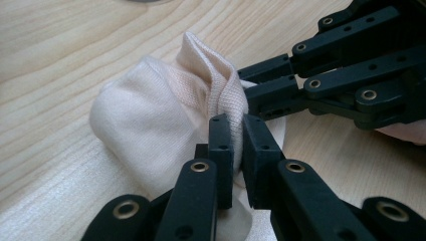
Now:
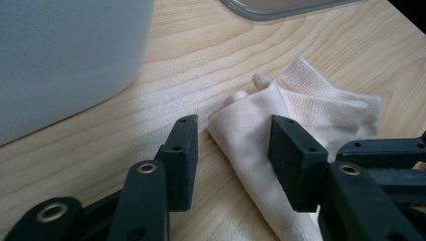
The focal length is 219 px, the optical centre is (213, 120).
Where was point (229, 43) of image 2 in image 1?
[116, 34]
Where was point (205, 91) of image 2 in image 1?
[83, 95]
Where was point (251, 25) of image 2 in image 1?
[145, 8]
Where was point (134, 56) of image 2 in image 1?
out of view
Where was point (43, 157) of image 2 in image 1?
out of view
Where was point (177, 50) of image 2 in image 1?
[48, 58]
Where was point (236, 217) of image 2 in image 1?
hidden
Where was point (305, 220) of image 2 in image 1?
hidden
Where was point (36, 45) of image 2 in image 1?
out of view
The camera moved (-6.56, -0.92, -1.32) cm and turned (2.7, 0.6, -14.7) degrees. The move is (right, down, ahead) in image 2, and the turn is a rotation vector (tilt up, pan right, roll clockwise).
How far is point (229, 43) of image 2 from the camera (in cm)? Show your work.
Match in image 1: (116, 34)
Lens distortion: small
Corrected for the turn = (116, 34) rotated by (-2.7, -0.6, 14.7) degrees = (139, 24)
Parallax in x = 139 - 229 = -90 px
Pixels from centre = 139 - 213 = -74 px
Depth = (focal length · move right - pixels from centre · move ahead) / parallax = (219 · (-6.56) - (-74) · (-1.32)) / (-90) = (-1436.64 - 97.68) / (-90) = -1534.32 / (-90) = 17.0 cm
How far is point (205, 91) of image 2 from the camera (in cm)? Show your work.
Match in image 1: (83, 95)
Lens distortion: small
Corrected for the turn = (83, 95) rotated by (-2.7, -0.6, 14.7) degrees = (90, 73)
Parallax in x = 90 - 205 = -115 px
Pixels from centre = 90 - 213 = -123 px
Depth = (focal length · move right - pixels from centre · move ahead) / parallax = (219 · (-6.56) - (-123) · (-1.32)) / (-115) = (-1436.64 - 162.36) / (-115) = -1599 / (-115) = 13.9 cm
